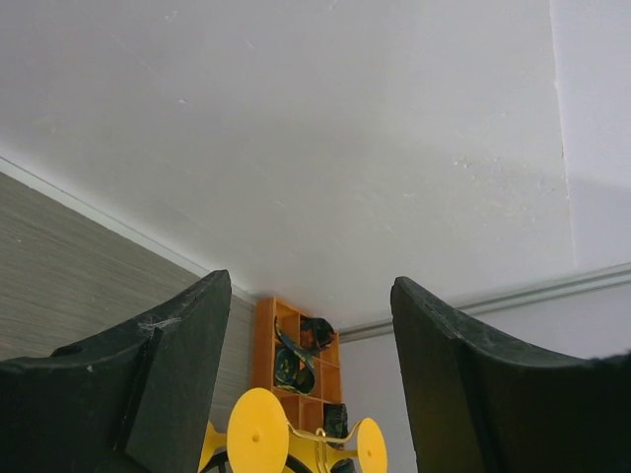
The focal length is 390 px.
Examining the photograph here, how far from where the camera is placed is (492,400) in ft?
0.218

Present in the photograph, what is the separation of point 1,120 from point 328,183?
1.263 feet

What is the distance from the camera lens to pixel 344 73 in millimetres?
388

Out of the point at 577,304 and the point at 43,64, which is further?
the point at 577,304

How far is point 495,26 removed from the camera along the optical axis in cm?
35.0

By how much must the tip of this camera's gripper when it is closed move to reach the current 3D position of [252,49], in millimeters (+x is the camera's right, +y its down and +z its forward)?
(-57, -196, 216)

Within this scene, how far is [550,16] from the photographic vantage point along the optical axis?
0.344 metres

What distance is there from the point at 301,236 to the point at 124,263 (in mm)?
267

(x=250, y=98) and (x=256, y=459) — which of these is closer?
(x=256, y=459)

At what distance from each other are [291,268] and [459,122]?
1.292 feet

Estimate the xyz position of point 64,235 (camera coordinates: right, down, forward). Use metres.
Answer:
(-0.324, -0.004, 0.493)

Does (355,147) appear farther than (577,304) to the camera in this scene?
No

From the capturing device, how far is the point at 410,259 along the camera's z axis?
69.5 cm

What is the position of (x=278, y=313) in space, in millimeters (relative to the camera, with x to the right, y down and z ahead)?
(-78, 159, 810)

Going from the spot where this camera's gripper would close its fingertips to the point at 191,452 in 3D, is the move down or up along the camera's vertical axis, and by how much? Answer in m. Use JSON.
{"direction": "down", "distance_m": 0.043}

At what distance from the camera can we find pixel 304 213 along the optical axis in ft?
1.900

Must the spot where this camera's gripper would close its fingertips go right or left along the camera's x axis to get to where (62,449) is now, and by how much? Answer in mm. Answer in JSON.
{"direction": "left", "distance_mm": 35}

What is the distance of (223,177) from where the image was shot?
0.512m

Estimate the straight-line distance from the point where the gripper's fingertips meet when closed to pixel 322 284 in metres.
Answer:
0.627

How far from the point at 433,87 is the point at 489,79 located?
5.7cm

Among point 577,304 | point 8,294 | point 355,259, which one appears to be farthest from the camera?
point 577,304

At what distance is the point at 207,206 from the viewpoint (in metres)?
0.562

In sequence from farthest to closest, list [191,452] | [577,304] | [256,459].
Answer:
1. [577,304]
2. [256,459]
3. [191,452]

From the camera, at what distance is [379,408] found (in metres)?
0.870

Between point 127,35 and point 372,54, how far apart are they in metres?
0.229

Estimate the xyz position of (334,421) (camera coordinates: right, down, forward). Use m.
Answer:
(0.039, 0.370, 0.776)

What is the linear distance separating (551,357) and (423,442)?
0.164 ft
